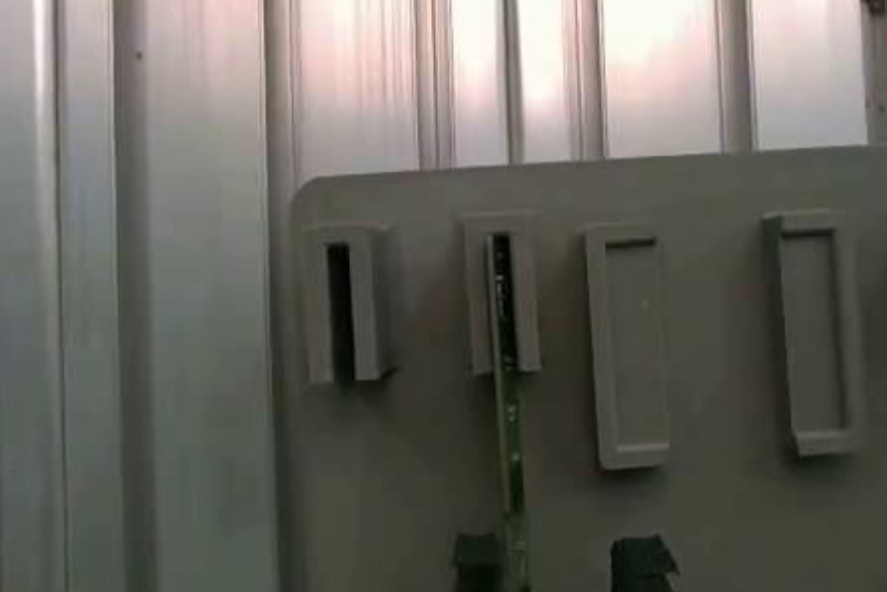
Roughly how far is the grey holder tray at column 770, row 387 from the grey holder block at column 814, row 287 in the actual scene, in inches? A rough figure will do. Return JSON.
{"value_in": 1}

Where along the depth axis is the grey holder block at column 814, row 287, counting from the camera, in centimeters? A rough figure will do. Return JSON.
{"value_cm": 19}

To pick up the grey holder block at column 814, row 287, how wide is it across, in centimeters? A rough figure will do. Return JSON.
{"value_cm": 2}

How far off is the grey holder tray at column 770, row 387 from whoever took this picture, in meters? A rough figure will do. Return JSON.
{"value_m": 0.20}

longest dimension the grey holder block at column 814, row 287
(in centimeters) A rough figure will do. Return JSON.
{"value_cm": 6}

